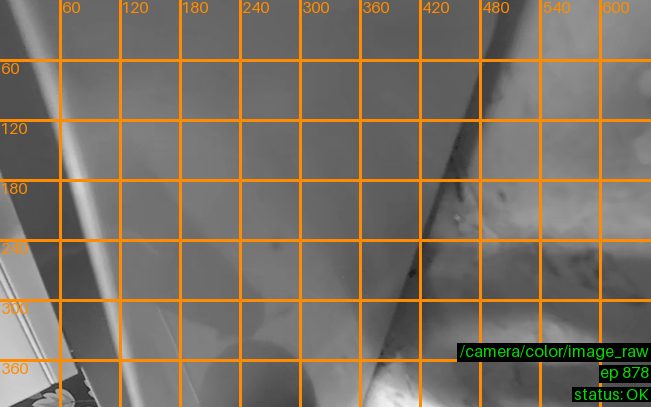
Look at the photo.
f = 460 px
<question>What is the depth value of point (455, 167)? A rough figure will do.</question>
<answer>About 9 centimetres from the camera.</answer>
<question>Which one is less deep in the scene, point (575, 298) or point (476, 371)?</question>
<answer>Going with point (575, 298).</answer>
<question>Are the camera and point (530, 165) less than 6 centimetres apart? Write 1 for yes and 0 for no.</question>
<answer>0</answer>
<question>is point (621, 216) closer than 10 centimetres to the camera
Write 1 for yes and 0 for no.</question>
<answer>1</answer>
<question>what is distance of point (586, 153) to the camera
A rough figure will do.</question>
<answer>Estimated at 7 centimetres.</answer>
